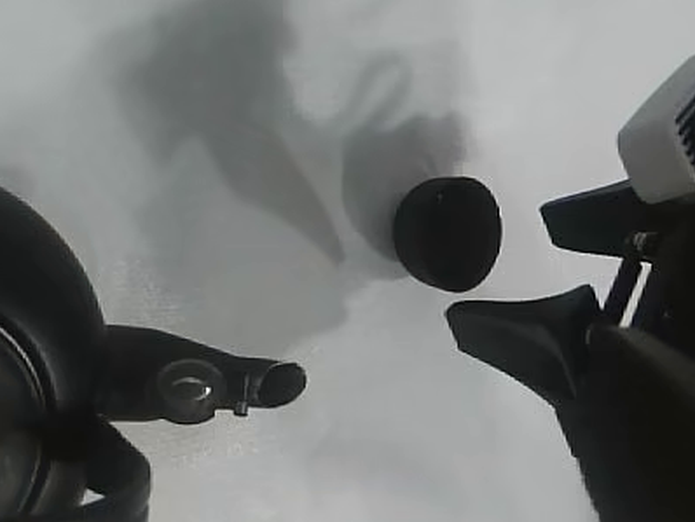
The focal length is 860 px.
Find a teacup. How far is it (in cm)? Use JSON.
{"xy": [447, 233], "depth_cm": 37.8}
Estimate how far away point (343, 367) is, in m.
0.381
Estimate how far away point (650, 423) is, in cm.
10.2
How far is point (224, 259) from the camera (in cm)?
34.8
